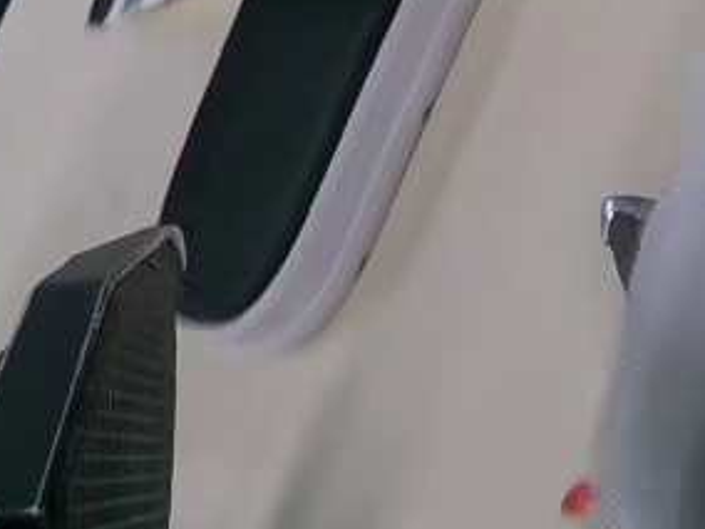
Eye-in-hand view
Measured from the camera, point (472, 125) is 0.244 m away.
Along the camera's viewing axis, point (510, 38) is 0.244 m out.
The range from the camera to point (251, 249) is 0.260 m.
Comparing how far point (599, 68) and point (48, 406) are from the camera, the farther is point (599, 68).
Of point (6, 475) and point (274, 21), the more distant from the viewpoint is point (274, 21).
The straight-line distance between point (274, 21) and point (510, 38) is 0.082 m.
